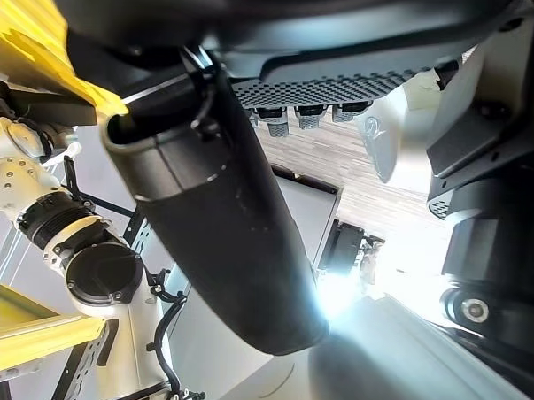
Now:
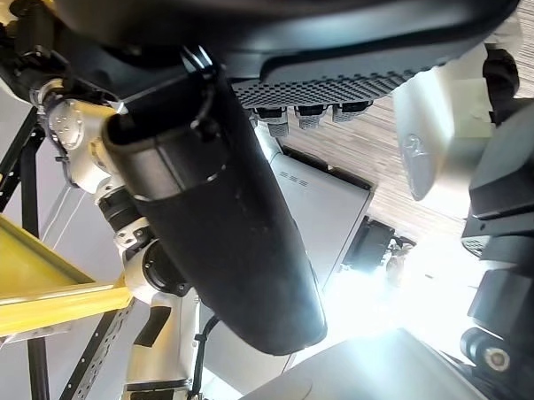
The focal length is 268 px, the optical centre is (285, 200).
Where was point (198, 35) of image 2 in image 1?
on the gripper
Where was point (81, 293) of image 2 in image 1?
[45, 328]
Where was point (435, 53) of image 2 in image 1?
on the gripper
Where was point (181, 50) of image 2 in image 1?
on the gripper
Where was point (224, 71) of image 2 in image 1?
on the gripper
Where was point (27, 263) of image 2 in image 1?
out of view
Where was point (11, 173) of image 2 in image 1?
out of view
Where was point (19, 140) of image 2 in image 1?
out of view
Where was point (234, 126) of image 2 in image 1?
on the gripper
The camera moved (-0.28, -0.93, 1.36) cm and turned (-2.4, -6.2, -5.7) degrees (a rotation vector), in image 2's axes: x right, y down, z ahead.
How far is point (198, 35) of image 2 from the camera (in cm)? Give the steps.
Same point in image 1: it moves with the camera, so can't triangulate
Estimated depth ≈ 4.5 cm
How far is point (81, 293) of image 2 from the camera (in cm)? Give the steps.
Same point in image 1: (45, 328)
Lens distortion: small
Corrected for the turn = (45, 328) rotated by (2.4, 6.2, 5.7) degrees = (87, 284)
Disparity in y = 284 − 293 = -9 px, too small to triangulate
Estimated depth ≈ 42.6 cm
